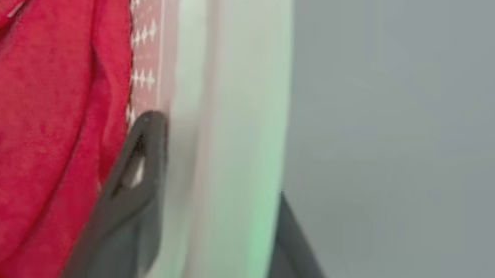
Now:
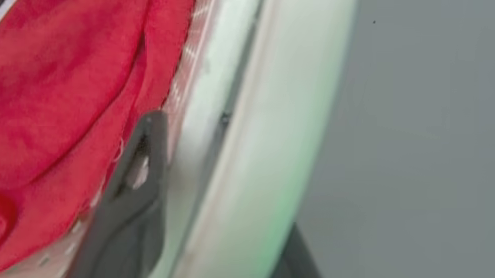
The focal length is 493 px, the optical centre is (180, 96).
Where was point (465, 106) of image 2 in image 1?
[370, 222]
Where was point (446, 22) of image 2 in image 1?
[327, 91]
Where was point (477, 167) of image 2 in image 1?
out of view
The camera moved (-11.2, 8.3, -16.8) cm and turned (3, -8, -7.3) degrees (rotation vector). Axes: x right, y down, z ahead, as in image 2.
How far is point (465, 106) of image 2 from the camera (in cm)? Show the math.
Match in image 1: (370, 222)
Lens distortion: small
Corrected for the turn = (370, 222) rotated by (-3, 8, 7.3) degrees = (437, 289)
Parallax in y = 289 - 106 = 183 px
Pixels from centre = 289 - 96 = 193 px
Depth = (focal length × move down - pixels from centre × move ahead) / parallax = (493 × 8.3 - 193 × (-16.8)) / 183 = (4091.9 - (-3242.4)) / 183 = 7334.3 / 183 = 40.1 cm
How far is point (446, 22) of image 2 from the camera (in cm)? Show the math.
Match in image 1: (327, 91)
Lens distortion: small
Corrected for the turn = (327, 91) rotated by (-3, 8, 7.3) degrees = (404, 142)
Parallax in y = 142 - 22 = 120 px
Pixels from centre = 142 - 96 = 46 px
Depth = (focal length × move down - pixels from centre × move ahead) / parallax = (493 × 8.3 - 46 × (-16.8)) / 120 = (4091.9 - (-772.8)) / 120 = 4864.7 / 120 = 40.5 cm
